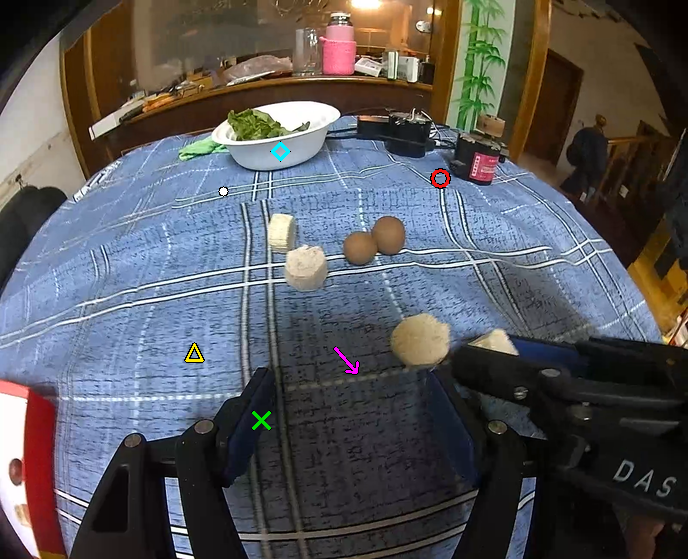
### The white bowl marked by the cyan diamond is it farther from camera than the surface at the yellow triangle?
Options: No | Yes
Yes

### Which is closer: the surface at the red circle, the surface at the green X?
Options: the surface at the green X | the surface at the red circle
the surface at the green X

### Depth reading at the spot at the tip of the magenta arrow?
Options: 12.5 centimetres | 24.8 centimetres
12.5 centimetres

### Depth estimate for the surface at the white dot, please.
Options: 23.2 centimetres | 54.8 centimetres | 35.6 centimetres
23.2 centimetres

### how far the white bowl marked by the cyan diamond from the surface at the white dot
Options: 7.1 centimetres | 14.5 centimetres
7.1 centimetres

